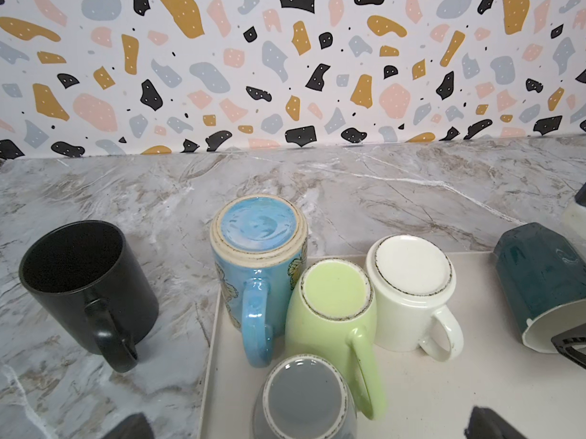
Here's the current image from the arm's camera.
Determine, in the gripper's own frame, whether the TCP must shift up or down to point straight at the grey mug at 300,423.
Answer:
Down.
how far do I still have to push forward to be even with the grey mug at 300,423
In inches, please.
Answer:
Approximately 2.4 inches.
